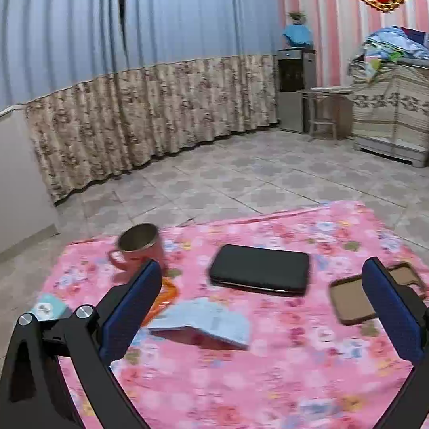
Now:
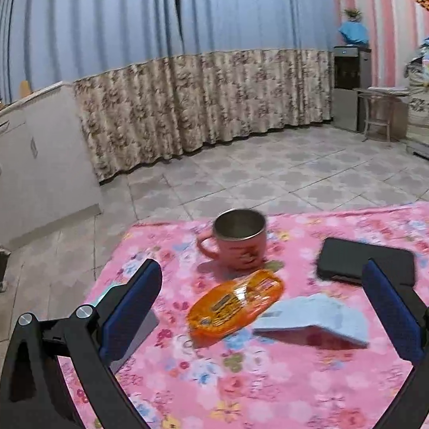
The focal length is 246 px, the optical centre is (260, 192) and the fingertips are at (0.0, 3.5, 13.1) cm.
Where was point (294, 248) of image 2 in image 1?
[193, 256]
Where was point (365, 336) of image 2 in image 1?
[244, 338]
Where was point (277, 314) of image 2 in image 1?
[165, 316]
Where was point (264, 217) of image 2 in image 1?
[161, 229]
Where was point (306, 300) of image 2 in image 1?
[190, 304]
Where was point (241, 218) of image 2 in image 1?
[140, 233]
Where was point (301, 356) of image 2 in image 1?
[186, 354]
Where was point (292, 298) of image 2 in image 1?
[182, 302]
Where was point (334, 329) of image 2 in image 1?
[209, 330]
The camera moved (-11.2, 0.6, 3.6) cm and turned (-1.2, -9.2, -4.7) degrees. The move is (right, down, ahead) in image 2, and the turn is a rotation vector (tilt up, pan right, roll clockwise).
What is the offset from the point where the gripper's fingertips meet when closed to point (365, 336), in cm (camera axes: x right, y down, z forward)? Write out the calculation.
In image 1: (244, 338)
Lens distortion: too large to triangulate
Estimated depth: about 22.6 cm
Right of the camera: about 12.0 cm
Down from the camera: about 16.4 cm
From the fingertips = (right, down, depth) - fingertips = (12.0, 16.4, 22.6) - (0.0, 3.5, 13.1) = (12.0, 12.9, 9.5) cm
Between the fingers? no
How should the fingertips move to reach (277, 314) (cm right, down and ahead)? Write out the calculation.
In image 1: (165, 316)
Lens distortion: too large to triangulate
Estimated depth: about 26.7 cm
Right of the camera: about 2.0 cm
Down from the camera: about 14.6 cm
From the fingertips = (right, down, depth) - fingertips = (2.0, 14.6, 26.7) - (0.0, 3.5, 13.1) = (2.0, 11.1, 13.6) cm
Between the fingers? no
